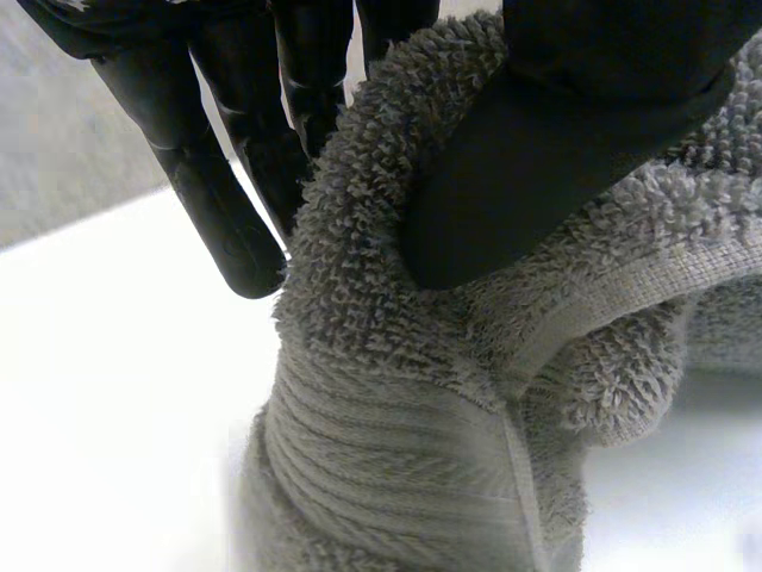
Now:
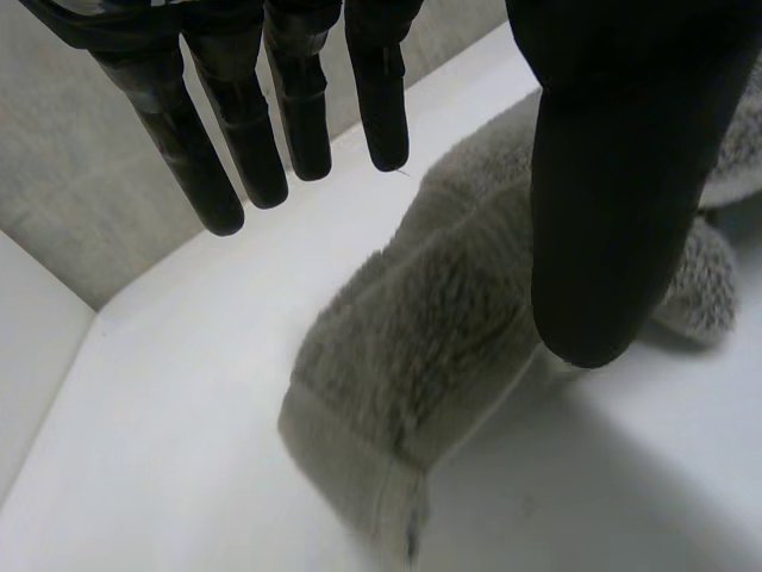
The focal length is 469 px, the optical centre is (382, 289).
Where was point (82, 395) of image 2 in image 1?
out of view
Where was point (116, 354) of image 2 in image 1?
out of view
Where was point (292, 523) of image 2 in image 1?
out of view
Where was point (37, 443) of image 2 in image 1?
out of view
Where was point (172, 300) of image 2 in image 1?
out of view
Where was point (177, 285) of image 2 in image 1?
out of view
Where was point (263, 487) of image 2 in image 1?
out of view
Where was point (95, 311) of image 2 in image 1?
out of view
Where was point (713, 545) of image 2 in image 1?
out of view
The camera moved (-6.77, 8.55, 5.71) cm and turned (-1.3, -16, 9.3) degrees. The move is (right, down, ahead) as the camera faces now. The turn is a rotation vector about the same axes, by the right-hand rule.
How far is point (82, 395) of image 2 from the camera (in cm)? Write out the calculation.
Match in image 1: out of view, so can't triangulate
Depth ≈ 40.5 cm
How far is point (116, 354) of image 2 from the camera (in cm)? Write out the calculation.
Match in image 1: out of view, so can't triangulate
Depth ≈ 43.8 cm
